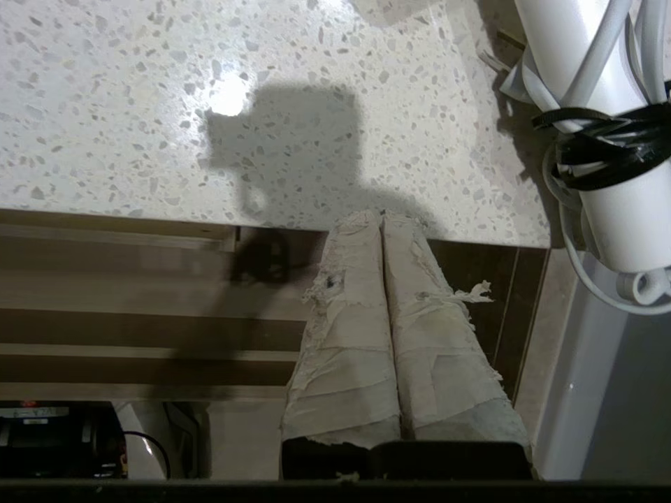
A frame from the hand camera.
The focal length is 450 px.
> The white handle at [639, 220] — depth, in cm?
19.4 centimetres
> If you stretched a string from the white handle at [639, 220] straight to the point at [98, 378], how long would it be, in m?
0.660 metres
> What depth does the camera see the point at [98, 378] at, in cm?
62.3 centimetres
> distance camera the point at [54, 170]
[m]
0.199 metres
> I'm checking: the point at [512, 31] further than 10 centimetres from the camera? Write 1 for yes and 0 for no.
1
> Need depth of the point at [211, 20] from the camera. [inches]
7.8 inches
